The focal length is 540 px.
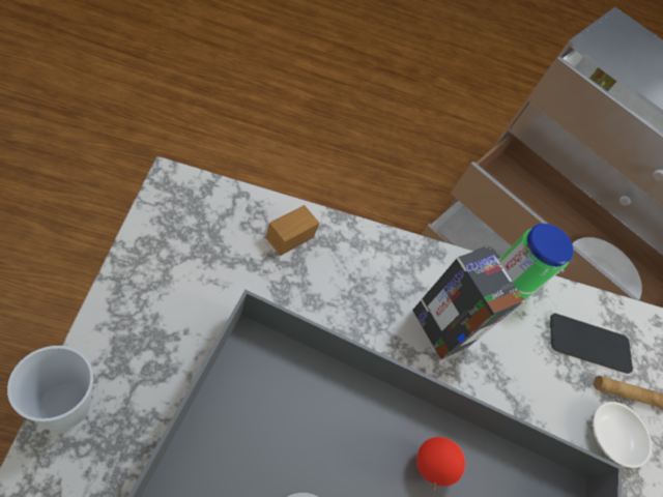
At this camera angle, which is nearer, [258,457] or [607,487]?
[258,457]

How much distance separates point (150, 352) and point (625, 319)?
0.855 meters

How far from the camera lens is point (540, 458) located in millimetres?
830

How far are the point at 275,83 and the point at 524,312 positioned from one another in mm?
1614

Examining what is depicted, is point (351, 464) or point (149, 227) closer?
point (351, 464)

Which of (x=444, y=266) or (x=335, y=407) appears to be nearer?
(x=335, y=407)

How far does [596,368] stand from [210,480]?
0.676 metres

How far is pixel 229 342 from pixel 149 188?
0.308 metres

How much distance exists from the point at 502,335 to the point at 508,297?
0.204 meters

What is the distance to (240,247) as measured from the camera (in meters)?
0.899

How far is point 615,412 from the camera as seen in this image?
89.7cm

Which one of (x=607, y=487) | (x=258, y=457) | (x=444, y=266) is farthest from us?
(x=444, y=266)

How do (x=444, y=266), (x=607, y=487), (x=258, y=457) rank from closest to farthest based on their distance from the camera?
(x=258, y=457), (x=607, y=487), (x=444, y=266)

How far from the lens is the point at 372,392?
0.819m

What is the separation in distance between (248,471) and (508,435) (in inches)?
15.46

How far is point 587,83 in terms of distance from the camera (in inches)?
54.12

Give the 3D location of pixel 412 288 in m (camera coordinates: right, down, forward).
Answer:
(0.142, 0.070, 0.942)

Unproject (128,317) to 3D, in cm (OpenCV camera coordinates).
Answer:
(-29.7, 10.1, 79.0)

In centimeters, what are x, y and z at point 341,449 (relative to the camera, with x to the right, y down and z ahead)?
(1.4, 28.4, 76.2)

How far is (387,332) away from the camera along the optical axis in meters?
0.883

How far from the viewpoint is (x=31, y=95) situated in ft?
6.250

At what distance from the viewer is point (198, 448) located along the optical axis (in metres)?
0.717

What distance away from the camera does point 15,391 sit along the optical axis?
0.626 metres
